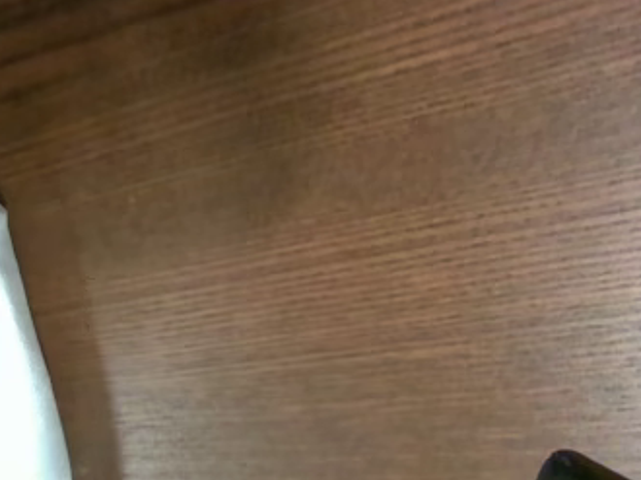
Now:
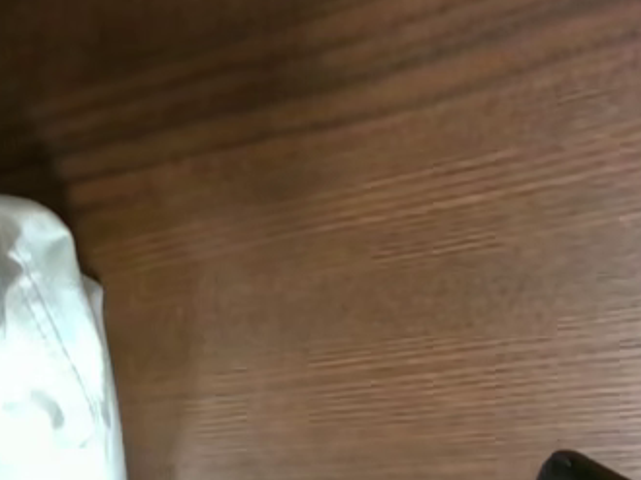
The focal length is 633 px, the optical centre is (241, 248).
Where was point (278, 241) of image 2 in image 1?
[233, 116]
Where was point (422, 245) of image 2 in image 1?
[389, 111]
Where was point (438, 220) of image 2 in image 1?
[405, 81]
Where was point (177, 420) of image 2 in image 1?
[137, 319]
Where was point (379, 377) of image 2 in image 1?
[346, 261]
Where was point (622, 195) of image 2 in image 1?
[608, 40]
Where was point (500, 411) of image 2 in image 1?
[473, 289]
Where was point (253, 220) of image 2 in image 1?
[205, 93]
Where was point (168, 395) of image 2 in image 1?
[125, 293]
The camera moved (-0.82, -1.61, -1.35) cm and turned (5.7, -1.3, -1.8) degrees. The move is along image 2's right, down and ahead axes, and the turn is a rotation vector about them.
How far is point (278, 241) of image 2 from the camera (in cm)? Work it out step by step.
Same point in image 1: (233, 116)
Lens distortion: small
Without the rotation = (233, 116) rotated by (-5.7, 1.3, 1.8) degrees = (250, 181)
Shift in y = 181 - 241 = -60 px
Pixels from centre = 181 - 248 = -67 px
Depth = (focal length * move down - pixels from centre * move ahead) / shift = (633 * (-1.61) - (-67) * (-1.35)) / (-60) = (-1019.13 - 90.45) / (-60) = -1109.58 / (-60) = 18.5 cm
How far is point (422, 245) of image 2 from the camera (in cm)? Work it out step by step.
Same point in image 1: (389, 111)
Lens distortion: small
Without the rotation = (389, 111) rotated by (-5.7, 1.3, 1.8) degrees = (405, 180)
Shift in y = 180 - 245 = -65 px
Pixels from centre = 180 - 248 = -68 px
Depth = (focal length * move down - pixels from centre * move ahead) / shift = (633 * (-1.61) - (-68) * (-1.35)) / (-65) = (-1019.13 - 91.8) / (-65) = -1110.93 / (-65) = 17.1 cm
